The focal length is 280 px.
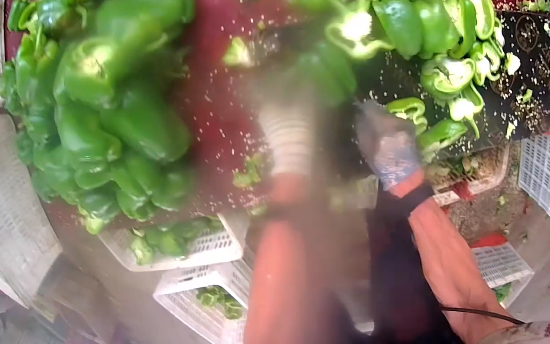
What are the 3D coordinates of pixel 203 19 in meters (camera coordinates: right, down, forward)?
(-0.122, -0.243, 0.383)

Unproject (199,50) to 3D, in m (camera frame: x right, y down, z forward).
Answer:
(-0.128, -0.196, 0.406)

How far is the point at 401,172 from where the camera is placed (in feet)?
1.075

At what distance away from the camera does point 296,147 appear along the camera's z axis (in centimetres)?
32.4

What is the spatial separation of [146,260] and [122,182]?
48.4 centimetres

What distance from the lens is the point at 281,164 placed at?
330 mm

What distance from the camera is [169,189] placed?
1.509ft

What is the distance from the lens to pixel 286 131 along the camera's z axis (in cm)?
32.2

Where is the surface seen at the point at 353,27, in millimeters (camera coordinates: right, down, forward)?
(104, -198, 326)

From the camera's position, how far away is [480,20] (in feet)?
0.960

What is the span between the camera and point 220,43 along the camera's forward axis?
0.398 meters

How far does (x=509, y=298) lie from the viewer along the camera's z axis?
1041mm

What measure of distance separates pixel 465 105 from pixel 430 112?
73mm

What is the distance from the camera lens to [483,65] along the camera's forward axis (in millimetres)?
340
